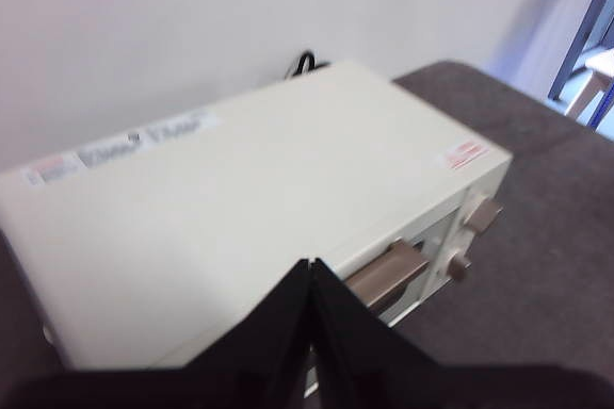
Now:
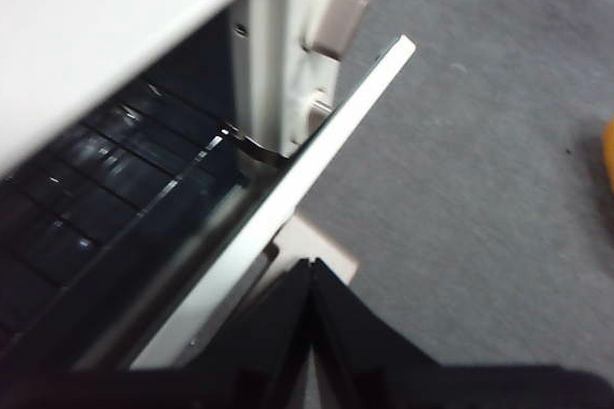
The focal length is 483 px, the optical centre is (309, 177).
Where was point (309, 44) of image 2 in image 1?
[465, 222]
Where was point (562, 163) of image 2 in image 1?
out of view
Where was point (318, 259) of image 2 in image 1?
on the gripper
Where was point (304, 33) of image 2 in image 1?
[464, 217]
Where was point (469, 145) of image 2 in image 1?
[556, 310]
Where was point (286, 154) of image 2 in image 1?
[431, 283]
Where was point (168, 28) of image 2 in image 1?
[419, 211]
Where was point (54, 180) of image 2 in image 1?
hidden
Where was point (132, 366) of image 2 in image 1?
on the gripper
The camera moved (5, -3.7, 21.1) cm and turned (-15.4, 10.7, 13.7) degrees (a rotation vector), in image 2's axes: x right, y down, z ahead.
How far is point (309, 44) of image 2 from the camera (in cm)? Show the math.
Same point in image 1: (465, 222)
Lens distortion: small
Without the rotation = (465, 222) rotated by (15.4, -10.7, -13.7) degrees = (363, 66)
Parallax in x = 363 − 309 = 54 px
Pixels from centre = 363 − 309 = 54 px
Depth = (focal length × move right − pixels from centre × move ahead) ÷ parallax = (483 × 5 − 54 × 21.1) ÷ 54 = (2415 − 1139.4) ÷ 54 = 1275.6 ÷ 54 = 23.6 cm
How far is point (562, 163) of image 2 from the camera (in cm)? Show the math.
Same point in image 1: out of view, so can't triangulate
Depth ≈ 40.2 cm
